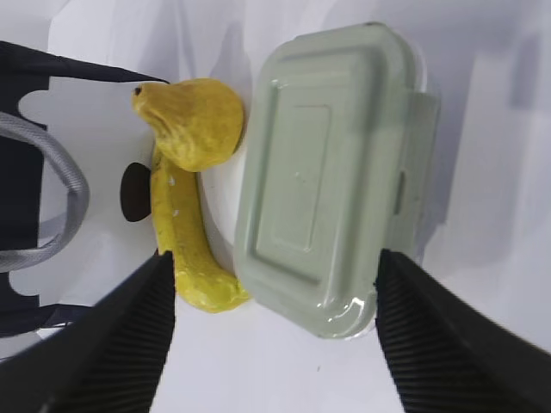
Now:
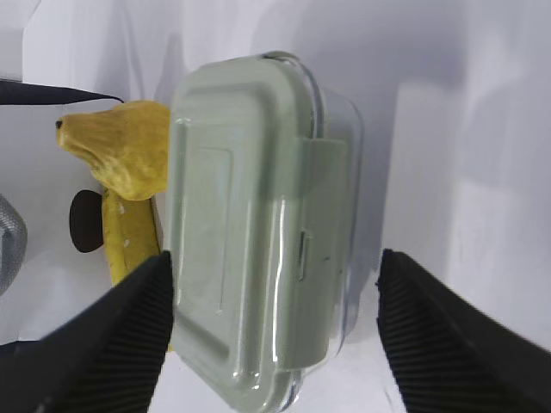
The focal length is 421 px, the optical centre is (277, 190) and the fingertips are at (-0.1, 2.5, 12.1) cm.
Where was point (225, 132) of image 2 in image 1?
[325, 89]
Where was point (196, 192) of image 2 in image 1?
[288, 145]
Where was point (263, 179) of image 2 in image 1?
[367, 126]
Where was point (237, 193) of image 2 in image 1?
[336, 141]
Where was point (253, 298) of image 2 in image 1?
[350, 229]
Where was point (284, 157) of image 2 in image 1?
[390, 106]
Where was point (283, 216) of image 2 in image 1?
[386, 157]
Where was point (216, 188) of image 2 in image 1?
[311, 140]
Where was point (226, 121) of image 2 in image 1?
[328, 80]
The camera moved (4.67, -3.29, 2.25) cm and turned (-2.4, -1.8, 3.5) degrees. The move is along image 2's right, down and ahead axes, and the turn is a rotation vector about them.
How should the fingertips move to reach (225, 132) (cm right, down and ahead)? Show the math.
Same point in image 1: (325, 89)
Lens distortion: small
With the camera's turn undone = (325, 89) rotated by (2.4, 1.8, -3.5) degrees = (332, 67)
Parallax in x = 332 - 225 = 107 px
Pixels from centre = 332 - 277 = 55 px
Depth = (focal length * move right - pixels from centre * move ahead) / parallax = (421 * 4.67 - 55 * 2.25) / 107 = (1966.07 - 123.75) / 107 = 1842.32 / 107 = 17.2 cm
Right of the camera = (x - centre x) * depth / focal length = (225 - 277) * 17.2 / 421 = -2.1 cm
Down from the camera = (y - centre y) * depth / focal length = (132 - 190) * 17.2 / 421 = -2.4 cm
From the fingertips = (right, down, depth) - fingertips = (-2.1, -2.4, 17.2) - (-0.1, 2.5, 12.1) = (-2.0, -4.9, 5.1) cm
Between the fingers? no
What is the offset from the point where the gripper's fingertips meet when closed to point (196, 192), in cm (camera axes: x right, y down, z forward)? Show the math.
Same point in image 1: (288, 145)
Lens distortion: small
With the camera's turn undone = (288, 145) rotated by (2.4, 1.8, -3.5) degrees = (298, 126)
Parallax in x = 298 - 196 = 102 px
Pixels from centre = 298 - 277 = 21 px
Depth = (focal length * move right - pixels from centre * move ahead) / parallax = (421 * 4.67 - 21 * 2.25) / 102 = (1966.07 - 47.25) / 102 = 1918.82 / 102 = 18.8 cm
Right of the camera = (x - centre x) * depth / focal length = (196 - 277) * 18.8 / 421 = -3.6 cm
Down from the camera = (y - centre y) * depth / focal length = (192 - 190) * 18.8 / 421 = 0.1 cm
From the fingertips = (right, down, depth) - fingertips = (-3.6, 0.1, 18.8) - (-0.1, 2.5, 12.1) = (-3.5, -2.4, 6.7) cm
Between the fingers? no
